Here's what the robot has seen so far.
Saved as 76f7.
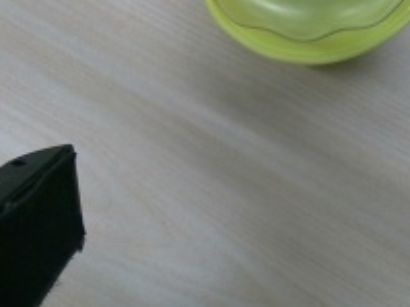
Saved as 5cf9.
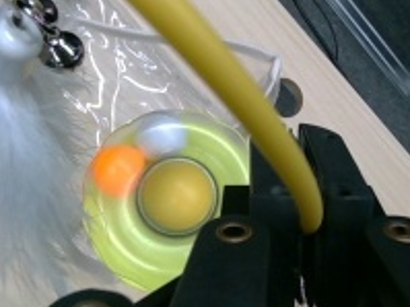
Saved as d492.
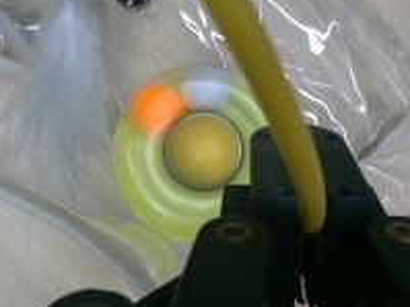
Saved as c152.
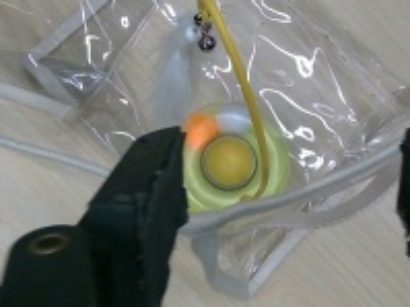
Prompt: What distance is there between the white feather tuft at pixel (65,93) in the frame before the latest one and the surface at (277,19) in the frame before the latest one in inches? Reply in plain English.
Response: Between the white feather tuft at pixel (65,93) in the frame before the latest one and the surface at (277,19) in the frame before the latest one, the distance is 5.9 inches.

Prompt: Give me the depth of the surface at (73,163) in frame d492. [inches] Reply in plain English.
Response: The camera's distance to the surface at (73,163) in frame d492 comes out to 11.8 inches.

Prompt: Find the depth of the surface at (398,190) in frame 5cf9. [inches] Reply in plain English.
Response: Measured from the camera, the surface at (398,190) in frame 5cf9 is 22.5 inches away.

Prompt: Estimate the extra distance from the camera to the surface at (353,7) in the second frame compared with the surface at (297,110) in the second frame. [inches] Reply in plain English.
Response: Compared with the surface at (297,110) in the second frame, the surface at (353,7) in the second frame is farther from the lens by 31.9 inches.

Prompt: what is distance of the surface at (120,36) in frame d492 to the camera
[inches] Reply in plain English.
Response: The camera is separated from the surface at (120,36) in frame d492 by 11.6 inches.

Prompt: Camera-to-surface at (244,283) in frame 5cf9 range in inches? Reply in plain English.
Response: From the lens, the surface at (244,283) in frame 5cf9 is about 2.5 inches away.

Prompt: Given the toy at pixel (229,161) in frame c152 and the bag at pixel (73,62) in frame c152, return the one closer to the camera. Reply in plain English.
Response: Of the toy at pixel (229,161) in frame c152 and the bag at pixel (73,62) in frame c152, the one in front from the camera's view is the toy.

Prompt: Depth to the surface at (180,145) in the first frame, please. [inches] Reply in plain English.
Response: The surface at (180,145) in the first frame has a depth from the camera of 7.5 inches.

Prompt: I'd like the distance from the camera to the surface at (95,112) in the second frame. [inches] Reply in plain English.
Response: Looking through the camera, the surface at (95,112) in the second frame is about 18.6 inches away.

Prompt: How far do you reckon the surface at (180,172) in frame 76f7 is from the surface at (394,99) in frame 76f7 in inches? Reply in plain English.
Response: As the crow flies, the surface at (180,172) in frame 76f7 to the surface at (394,99) in frame 76f7 is 3.7 inches.

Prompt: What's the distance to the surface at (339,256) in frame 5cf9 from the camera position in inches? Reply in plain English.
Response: Measured from the camera, the surface at (339,256) in frame 5cf9 is 3.2 inches away.

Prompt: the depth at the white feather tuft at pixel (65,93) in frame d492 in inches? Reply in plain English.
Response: Seen from the camera, the white feather tuft at pixel (65,93) in frame d492 lies at a depth of 11.5 inches.

